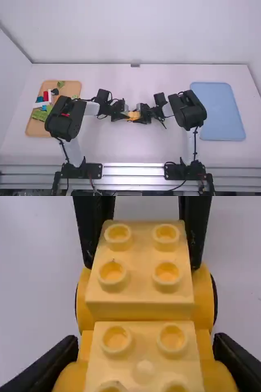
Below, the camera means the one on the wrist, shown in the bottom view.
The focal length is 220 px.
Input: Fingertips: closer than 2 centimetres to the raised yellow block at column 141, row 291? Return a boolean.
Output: False
